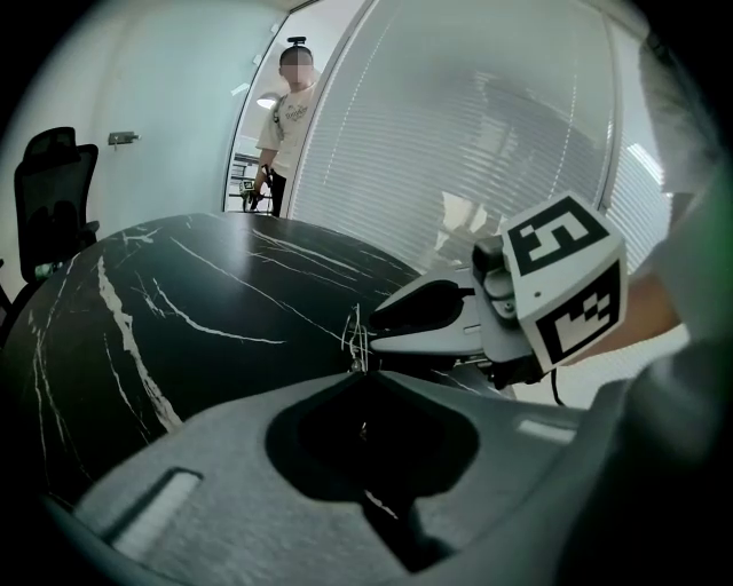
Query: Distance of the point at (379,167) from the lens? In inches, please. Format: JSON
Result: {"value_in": 21.0}
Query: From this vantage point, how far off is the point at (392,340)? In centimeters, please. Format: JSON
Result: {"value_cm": 14.1}
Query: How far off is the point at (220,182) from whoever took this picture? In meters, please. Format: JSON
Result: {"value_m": 1.054}
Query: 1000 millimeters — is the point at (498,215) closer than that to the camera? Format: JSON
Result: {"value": true}
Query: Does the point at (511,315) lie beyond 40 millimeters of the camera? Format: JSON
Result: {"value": true}
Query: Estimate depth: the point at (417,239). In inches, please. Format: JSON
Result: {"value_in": 21.6}
